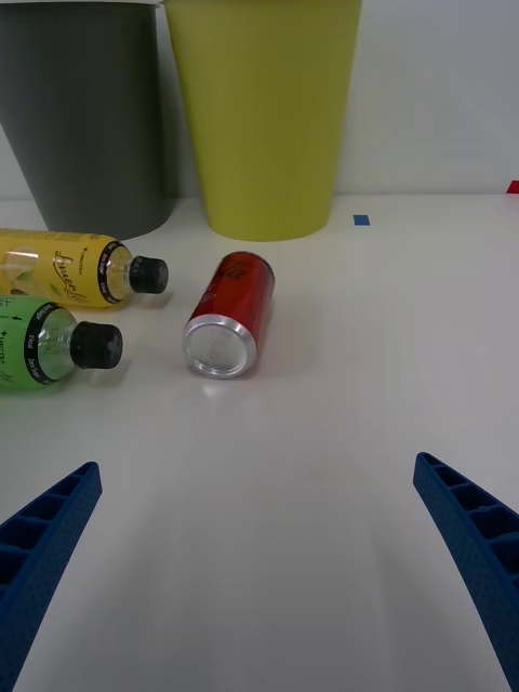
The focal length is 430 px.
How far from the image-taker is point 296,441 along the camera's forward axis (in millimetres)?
255

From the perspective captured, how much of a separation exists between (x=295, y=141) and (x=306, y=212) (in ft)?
0.273

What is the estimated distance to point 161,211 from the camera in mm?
547

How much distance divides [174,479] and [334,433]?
9.8cm

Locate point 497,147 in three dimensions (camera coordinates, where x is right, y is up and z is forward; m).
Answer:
(0.332, 0.276, 0.581)

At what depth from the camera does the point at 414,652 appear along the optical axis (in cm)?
16.6

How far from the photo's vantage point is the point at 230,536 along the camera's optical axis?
0.208 m

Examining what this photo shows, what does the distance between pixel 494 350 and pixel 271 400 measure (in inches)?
6.93

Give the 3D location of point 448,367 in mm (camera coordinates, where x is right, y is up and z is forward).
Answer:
(137, -15, 305)

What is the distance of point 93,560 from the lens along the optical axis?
200mm

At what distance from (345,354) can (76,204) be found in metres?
0.360

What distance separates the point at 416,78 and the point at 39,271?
507mm

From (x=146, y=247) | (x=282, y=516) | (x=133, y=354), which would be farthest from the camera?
(x=146, y=247)

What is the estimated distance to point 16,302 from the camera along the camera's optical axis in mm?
274

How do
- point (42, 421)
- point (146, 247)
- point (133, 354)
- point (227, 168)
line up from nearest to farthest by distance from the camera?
1. point (42, 421)
2. point (133, 354)
3. point (227, 168)
4. point (146, 247)

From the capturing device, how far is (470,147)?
58.1 cm

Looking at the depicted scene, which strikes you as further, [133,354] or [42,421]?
[133,354]

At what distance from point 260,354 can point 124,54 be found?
1.103 feet

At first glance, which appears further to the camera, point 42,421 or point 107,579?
point 42,421

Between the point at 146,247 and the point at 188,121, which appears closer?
the point at 188,121

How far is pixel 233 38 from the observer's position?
0.368m

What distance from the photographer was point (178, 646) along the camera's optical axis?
0.171 metres

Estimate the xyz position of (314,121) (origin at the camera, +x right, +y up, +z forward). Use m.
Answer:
(0.056, 0.227, 0.424)
